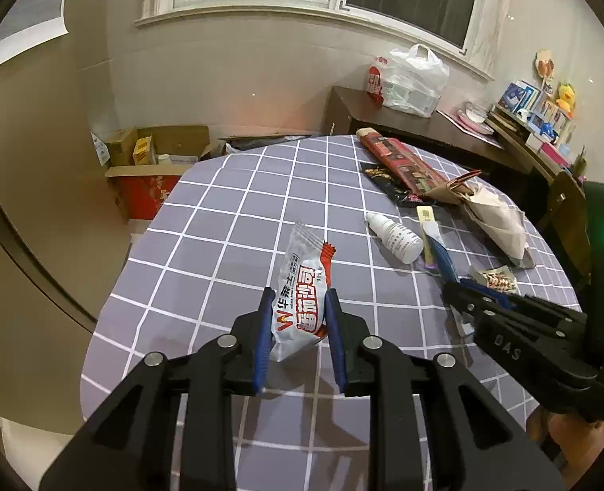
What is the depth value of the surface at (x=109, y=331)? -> 119mm
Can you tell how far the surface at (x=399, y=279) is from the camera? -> 185mm
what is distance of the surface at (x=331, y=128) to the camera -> 824mm
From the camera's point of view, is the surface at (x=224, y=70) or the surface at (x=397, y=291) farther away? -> the surface at (x=224, y=70)
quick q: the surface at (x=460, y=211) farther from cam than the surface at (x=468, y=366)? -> yes
